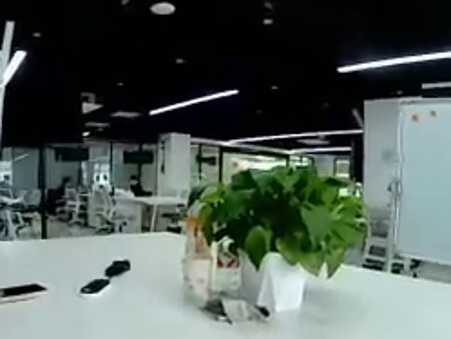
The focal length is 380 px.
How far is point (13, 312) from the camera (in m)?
0.700
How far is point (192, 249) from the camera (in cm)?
88.8
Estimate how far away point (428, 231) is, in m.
1.203
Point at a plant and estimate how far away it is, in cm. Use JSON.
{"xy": [288, 211], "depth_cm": 69.6}
